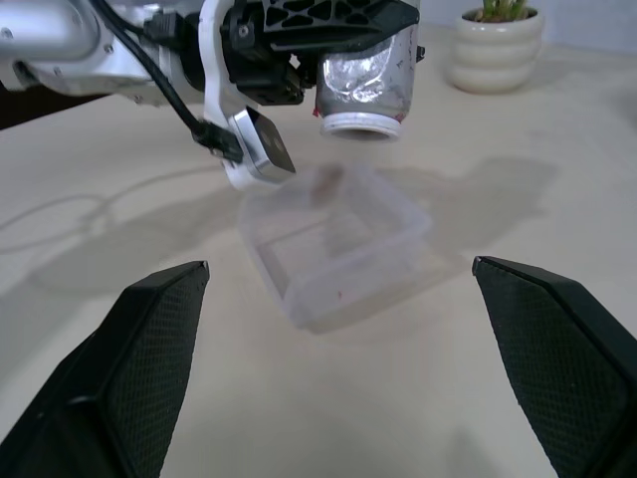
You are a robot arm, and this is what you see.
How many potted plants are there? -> Just one
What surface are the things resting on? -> They are resting on a smooth, pale tabletop.
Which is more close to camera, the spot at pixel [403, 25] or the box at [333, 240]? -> spot at pixel [403, 25]
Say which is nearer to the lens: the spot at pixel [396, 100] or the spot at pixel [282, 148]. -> spot at pixel [396, 100]
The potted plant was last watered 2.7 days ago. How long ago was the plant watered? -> It was last watered 2.7 days ago.
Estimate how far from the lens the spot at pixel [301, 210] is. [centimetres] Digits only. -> 35.4
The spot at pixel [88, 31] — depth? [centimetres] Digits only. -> 21.7
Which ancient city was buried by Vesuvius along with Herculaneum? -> Pompeii
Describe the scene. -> A robot arm reaches in from the upper left, holding a silver can near a clear plastic container on a table. A plant in a ribbed white pot stands in the background. Two dark gripper fingers frame the view at the left and right edges.
